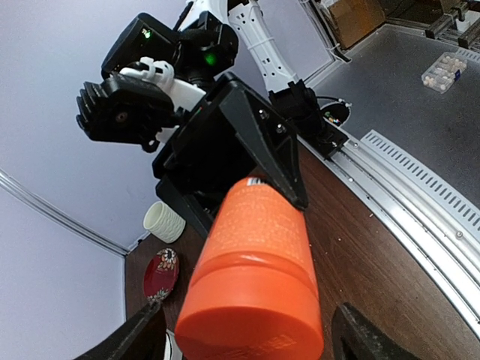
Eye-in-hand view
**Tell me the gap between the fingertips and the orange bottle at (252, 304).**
3.6 cm

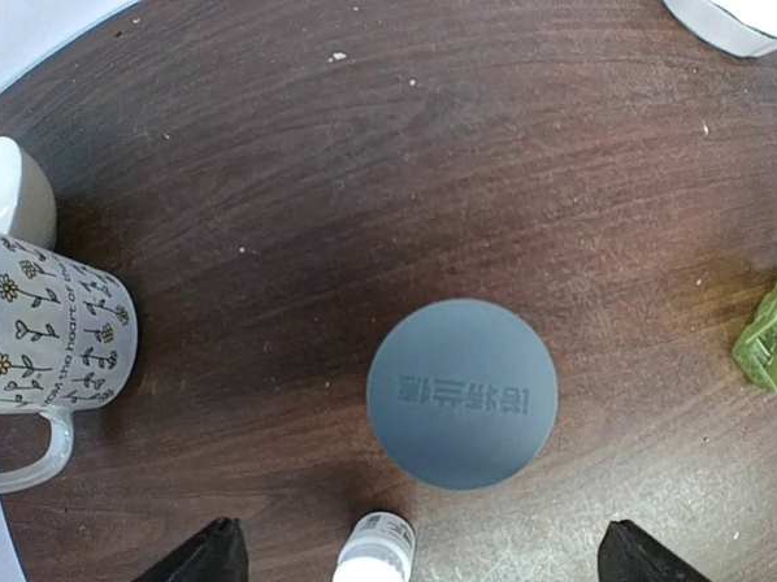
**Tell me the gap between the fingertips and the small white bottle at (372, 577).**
7.8 cm

